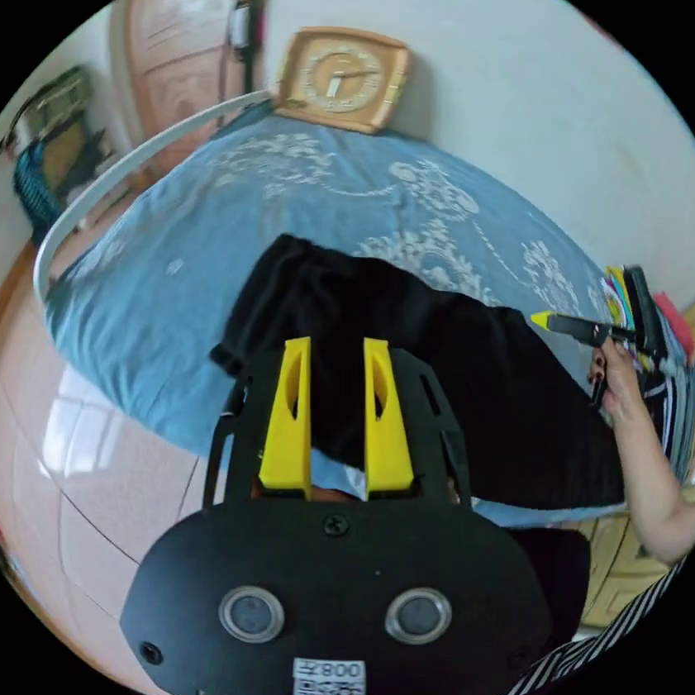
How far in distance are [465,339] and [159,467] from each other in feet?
4.24

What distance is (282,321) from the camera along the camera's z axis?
0.28 m

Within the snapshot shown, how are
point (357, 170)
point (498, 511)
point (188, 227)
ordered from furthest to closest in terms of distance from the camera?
point (357, 170)
point (188, 227)
point (498, 511)

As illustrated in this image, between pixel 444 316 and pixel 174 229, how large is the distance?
57.2 centimetres

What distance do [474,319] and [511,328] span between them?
0.11 meters

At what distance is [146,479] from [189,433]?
3.332 ft

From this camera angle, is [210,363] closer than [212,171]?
Yes

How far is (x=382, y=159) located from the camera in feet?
2.00

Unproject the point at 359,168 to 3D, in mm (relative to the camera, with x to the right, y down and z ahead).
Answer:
(41, -525, 563)

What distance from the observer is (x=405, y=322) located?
0.34 meters

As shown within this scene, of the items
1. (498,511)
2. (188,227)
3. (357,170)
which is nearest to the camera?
(498,511)

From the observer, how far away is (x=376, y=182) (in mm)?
548

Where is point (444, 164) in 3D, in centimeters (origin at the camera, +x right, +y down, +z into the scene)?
(38.1, -70.4, 69.2)

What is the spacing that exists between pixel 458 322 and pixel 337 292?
0.23 metres

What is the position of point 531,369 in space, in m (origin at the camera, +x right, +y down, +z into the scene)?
(0.391, 0.046, 0.401)

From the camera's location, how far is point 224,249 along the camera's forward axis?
1.250 ft

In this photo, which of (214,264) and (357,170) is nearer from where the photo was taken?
(214,264)

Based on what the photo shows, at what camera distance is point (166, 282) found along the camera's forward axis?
334 millimetres

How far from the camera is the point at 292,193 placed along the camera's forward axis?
471 millimetres

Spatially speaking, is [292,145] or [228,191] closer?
[228,191]

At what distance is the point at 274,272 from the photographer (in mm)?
293

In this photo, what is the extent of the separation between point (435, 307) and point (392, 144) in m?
0.77

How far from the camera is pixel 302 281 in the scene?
11.69 inches
